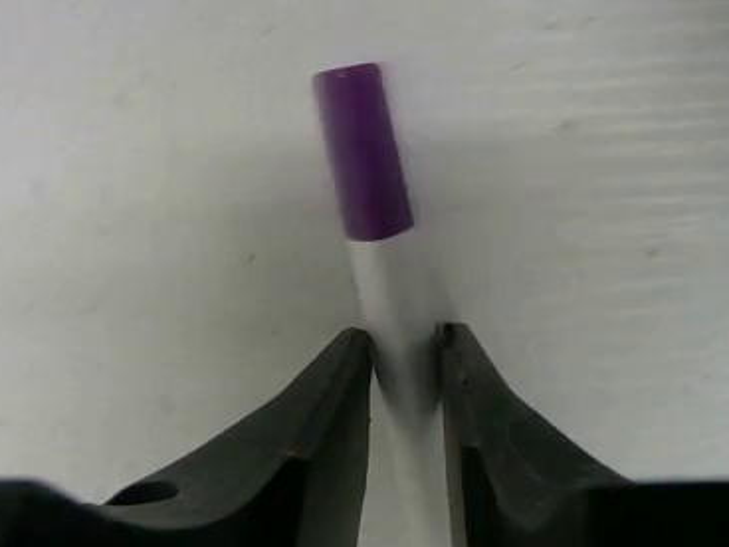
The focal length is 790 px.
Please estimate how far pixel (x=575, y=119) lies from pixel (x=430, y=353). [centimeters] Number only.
5.1
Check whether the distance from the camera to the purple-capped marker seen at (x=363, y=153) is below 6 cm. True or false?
False
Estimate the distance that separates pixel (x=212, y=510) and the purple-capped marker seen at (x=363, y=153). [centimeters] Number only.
8.3
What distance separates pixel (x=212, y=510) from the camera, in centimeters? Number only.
6.7
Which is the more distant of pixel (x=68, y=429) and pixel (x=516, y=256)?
pixel (x=68, y=429)
